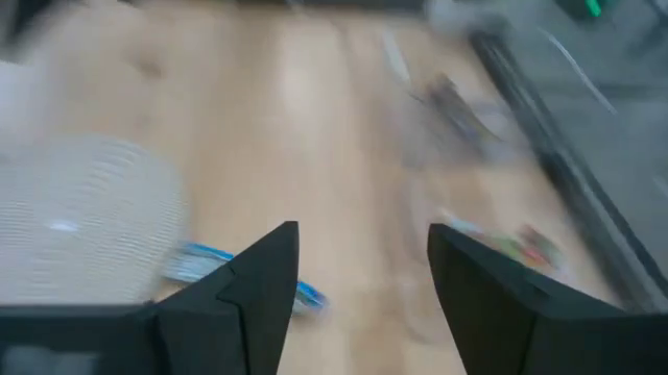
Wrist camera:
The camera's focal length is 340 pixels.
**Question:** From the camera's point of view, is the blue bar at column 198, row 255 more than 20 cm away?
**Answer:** yes

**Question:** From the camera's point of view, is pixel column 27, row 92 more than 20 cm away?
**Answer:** yes

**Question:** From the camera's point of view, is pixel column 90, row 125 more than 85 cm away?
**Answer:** no

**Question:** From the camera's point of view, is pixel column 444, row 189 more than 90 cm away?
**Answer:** no

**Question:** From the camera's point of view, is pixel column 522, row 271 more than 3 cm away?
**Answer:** yes

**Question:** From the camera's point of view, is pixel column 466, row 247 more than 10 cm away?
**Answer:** no

